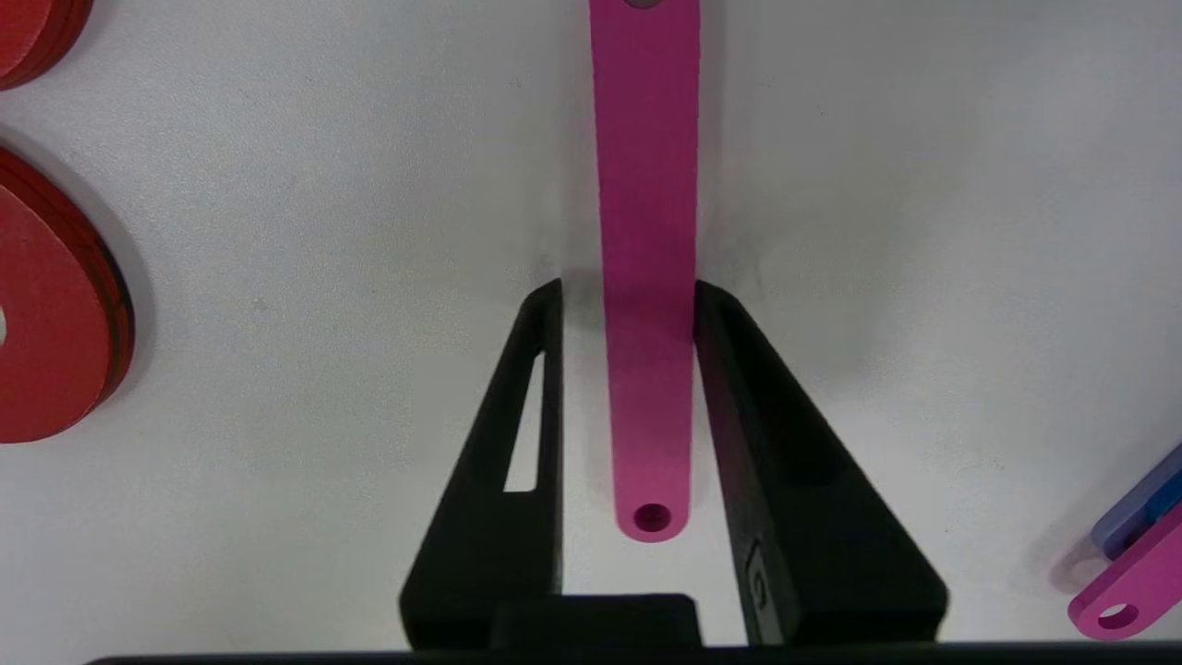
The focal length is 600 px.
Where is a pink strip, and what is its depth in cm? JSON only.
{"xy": [642, 38], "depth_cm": 9.0}
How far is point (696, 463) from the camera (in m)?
0.144
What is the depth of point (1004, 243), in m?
0.119
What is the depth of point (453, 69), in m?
0.107
